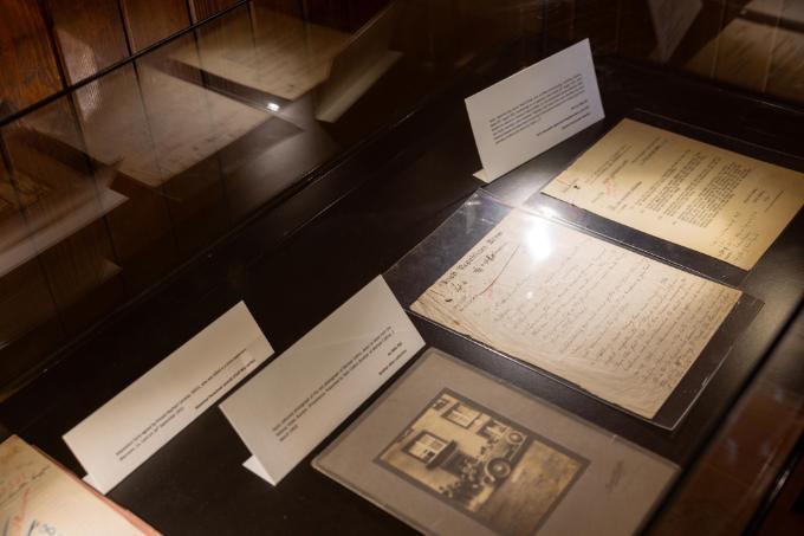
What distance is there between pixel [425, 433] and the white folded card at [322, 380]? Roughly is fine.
10 cm
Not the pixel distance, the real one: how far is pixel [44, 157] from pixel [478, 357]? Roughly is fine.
42 cm
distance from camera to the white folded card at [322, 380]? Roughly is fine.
128 cm
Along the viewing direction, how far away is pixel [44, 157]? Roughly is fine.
122 cm
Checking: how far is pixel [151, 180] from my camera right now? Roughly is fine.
133 cm
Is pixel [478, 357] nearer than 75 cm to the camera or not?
No
